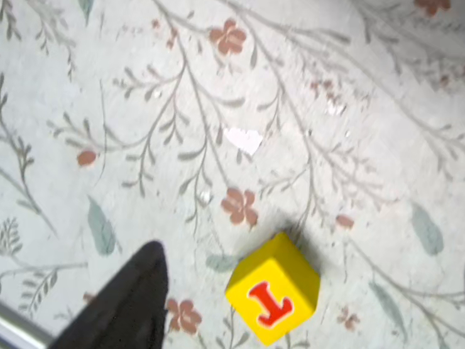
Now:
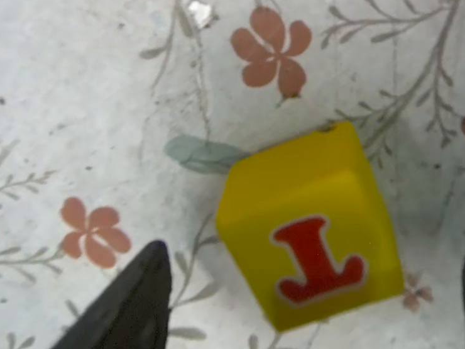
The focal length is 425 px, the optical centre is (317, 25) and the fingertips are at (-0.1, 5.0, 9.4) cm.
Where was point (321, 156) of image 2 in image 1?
[266, 250]
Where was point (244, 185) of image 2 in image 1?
[237, 272]
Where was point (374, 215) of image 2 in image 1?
[289, 276]
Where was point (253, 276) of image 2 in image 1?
[247, 319]
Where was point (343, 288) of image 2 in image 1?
[286, 315]
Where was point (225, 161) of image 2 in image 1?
[233, 264]
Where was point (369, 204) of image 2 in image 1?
[284, 270]
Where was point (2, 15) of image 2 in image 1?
[128, 217]
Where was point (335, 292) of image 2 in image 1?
[284, 318]
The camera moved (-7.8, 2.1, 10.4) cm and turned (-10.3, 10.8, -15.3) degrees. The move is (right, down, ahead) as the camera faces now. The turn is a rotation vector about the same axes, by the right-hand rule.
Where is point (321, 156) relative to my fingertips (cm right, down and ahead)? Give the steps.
Match in image 1: (266, 250)
Lens distortion: small
With the camera's turn undone = (266, 250) rotated by (10.3, -10.8, 15.3) degrees = (142, 138)
Disparity in x = 142 - 321 = -179 px
Pixels from centre = 142 - 317 = -175 px
Depth = (focal length * move right - pixels from centre * move ahead) / disparity = (425 * (-7.8) - (-175) * 10.4) / (-179) = (-3315 - (-1820)) / (-179) = -1495 / (-179) = 8.4 cm
Right of the camera: about 0.1 cm
Down from the camera: about 2.4 cm
From the fingertips = (right, down, depth) - fingertips = (0.1, 2.4, 8.4) - (-0.1, 5.0, 9.4) = (0.2, -2.6, -1.0) cm
Between the fingers? no
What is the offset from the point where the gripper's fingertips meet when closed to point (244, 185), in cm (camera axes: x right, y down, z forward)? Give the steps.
Match in image 1: (237, 272)
Lens distortion: small
With the camera's turn undone = (237, 272) rotated by (10.3, -10.8, 15.3) degrees = (108, 153)
Disparity in x = 108 - 244 = -136 px
Pixels from centre = 108 - 317 = -209 px
Depth = (focal length * move right - pixels from centre * move ahead) / disparity = (425 * (-7.8) - (-209) * 10.4) / (-136) = (-3315 - (-2173.6)) / (-136) = -1141.4 / (-136) = 8.4 cm
Right of the camera: about -1.5 cm
Down from the camera: about 3.0 cm
From the fingertips = (right, down, depth) - fingertips = (-1.5, 3.0, 8.4) - (-0.1, 5.0, 9.4) = (-1.4, -2.0, -1.0) cm
Between the fingers? no
